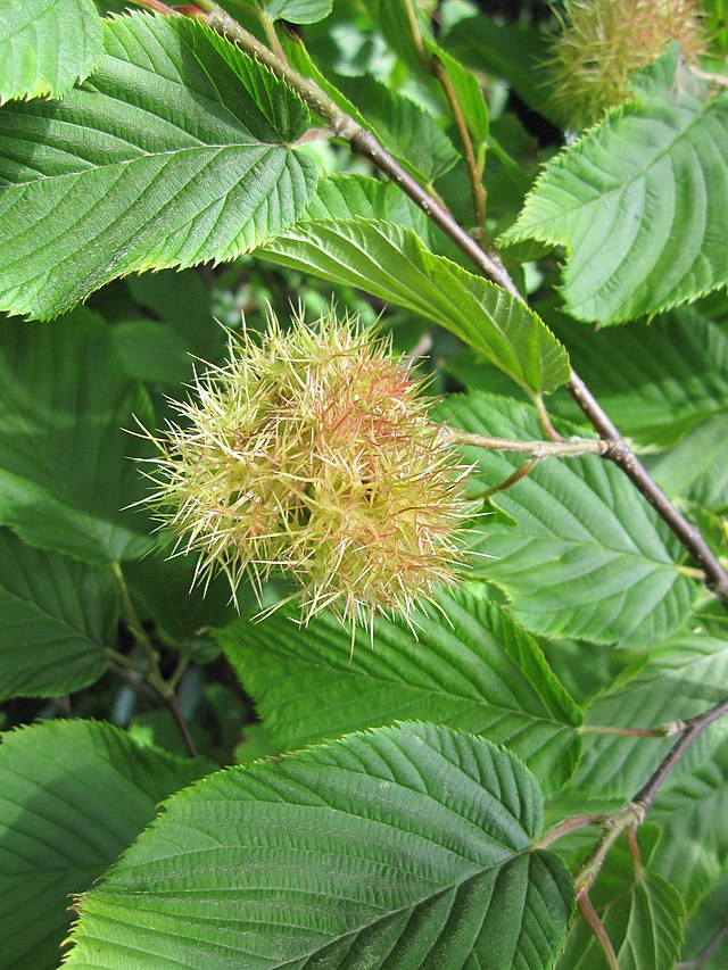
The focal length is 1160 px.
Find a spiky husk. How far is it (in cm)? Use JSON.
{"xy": [315, 472], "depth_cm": 17.5}
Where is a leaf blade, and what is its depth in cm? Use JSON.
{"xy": [341, 861], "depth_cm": 17.6}
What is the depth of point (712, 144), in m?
0.233
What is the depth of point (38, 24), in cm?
15.1
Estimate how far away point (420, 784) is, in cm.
18.4
